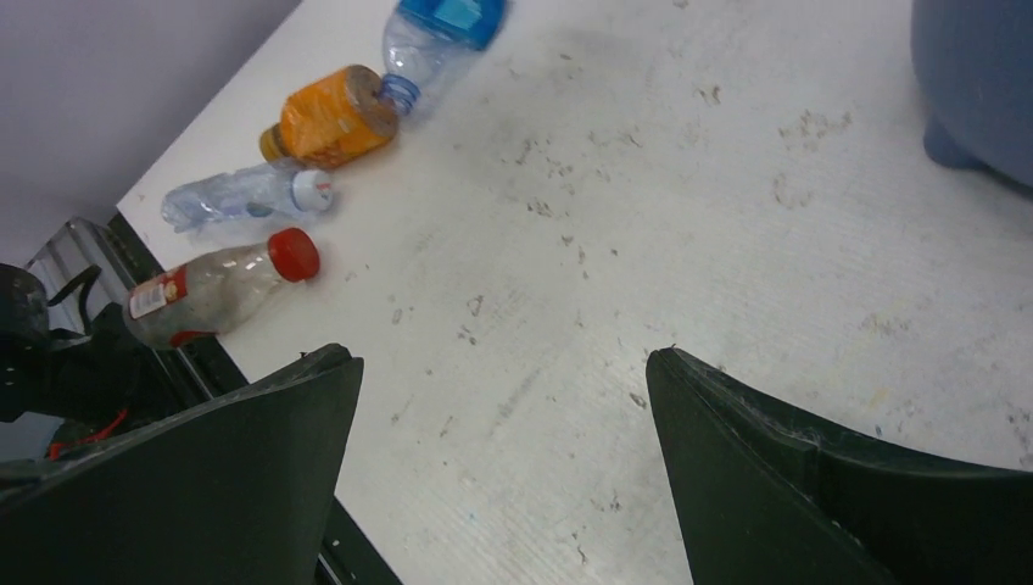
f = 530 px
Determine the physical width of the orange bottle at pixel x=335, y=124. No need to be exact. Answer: 7 centimeters.
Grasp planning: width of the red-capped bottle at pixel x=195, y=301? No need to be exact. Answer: 6 centimeters.
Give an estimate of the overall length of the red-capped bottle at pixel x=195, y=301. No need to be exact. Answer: 15 centimeters.
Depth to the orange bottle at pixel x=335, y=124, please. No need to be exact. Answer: 41 centimeters.
